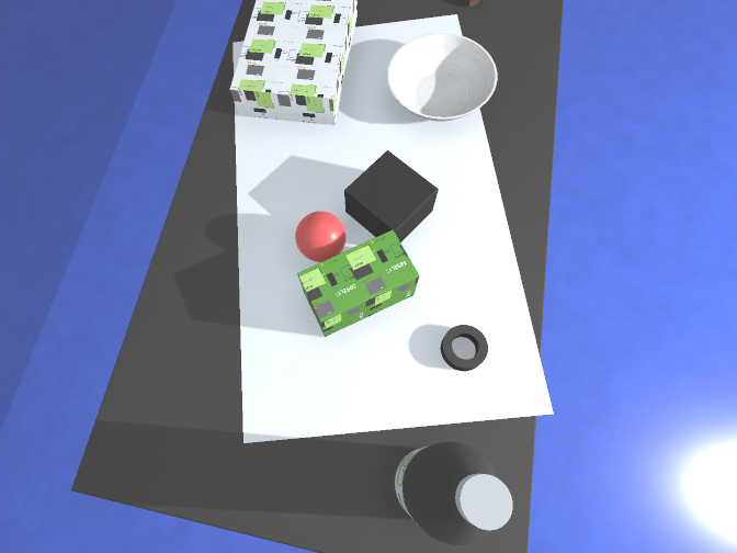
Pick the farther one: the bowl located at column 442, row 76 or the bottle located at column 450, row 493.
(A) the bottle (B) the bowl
B
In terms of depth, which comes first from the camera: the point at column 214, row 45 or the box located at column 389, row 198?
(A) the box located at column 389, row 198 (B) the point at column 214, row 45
A
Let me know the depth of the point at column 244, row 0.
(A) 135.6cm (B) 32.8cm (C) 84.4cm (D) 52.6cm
C
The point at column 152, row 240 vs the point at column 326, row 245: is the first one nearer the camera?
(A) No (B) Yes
A
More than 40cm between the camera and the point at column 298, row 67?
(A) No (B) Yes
B
